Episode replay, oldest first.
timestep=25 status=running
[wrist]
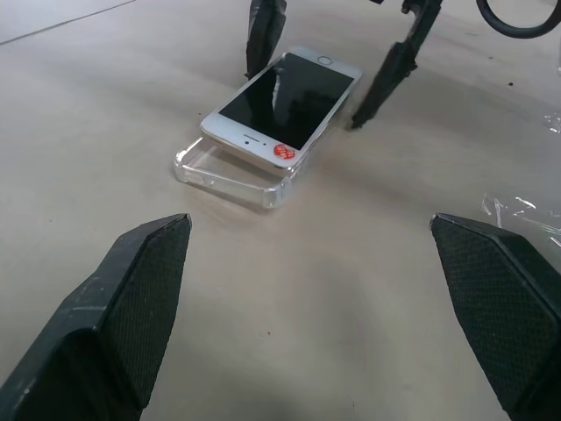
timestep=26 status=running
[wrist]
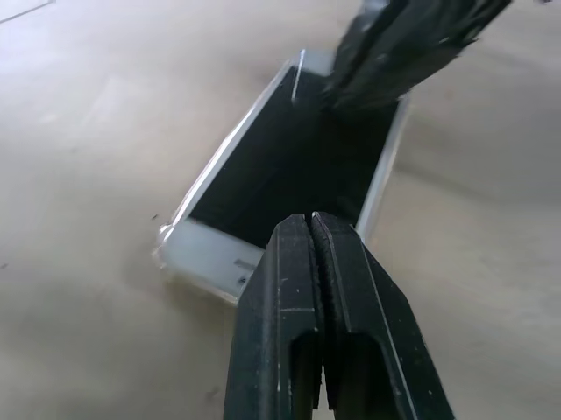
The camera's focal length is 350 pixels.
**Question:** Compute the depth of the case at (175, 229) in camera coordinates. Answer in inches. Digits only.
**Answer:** 4.2

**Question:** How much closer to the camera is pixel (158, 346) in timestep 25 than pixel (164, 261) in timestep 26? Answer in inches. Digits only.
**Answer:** 1.1

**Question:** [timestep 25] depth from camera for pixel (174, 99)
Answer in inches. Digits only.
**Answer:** 7.7

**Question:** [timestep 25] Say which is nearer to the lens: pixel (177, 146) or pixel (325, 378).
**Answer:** pixel (325, 378)

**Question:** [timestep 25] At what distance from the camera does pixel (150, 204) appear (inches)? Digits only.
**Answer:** 5.8

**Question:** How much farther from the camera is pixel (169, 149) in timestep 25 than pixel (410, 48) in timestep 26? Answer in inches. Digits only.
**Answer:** 2.9

